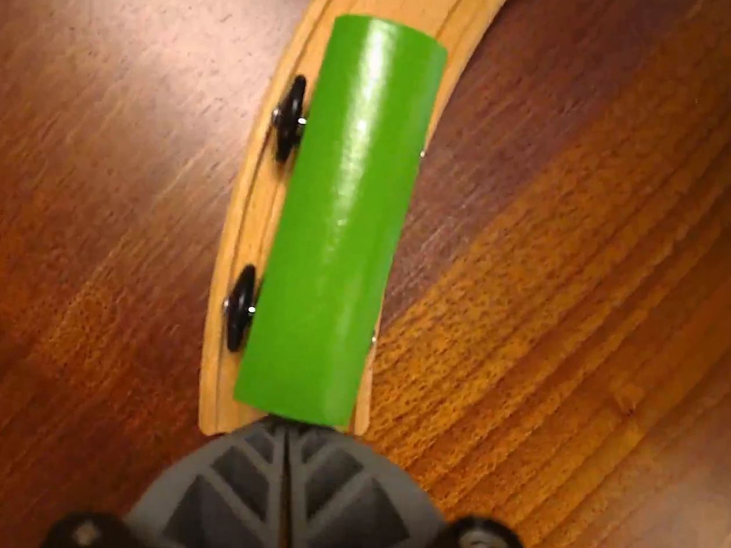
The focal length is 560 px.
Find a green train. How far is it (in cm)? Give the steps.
Location: (337, 216)
Edges: (274, 413), (378, 18)
Size in pixels = √((378 − 274)² + (413 − 18)²) = 408 px
Physical size ≈ 8.3 cm
Distance from the camera = focal length × physical size ÷ size in pixels = 560 × 8.3 ÷ 408 = 11.4 cm
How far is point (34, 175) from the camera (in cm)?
13.7
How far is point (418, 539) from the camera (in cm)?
7.9
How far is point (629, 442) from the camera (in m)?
0.149
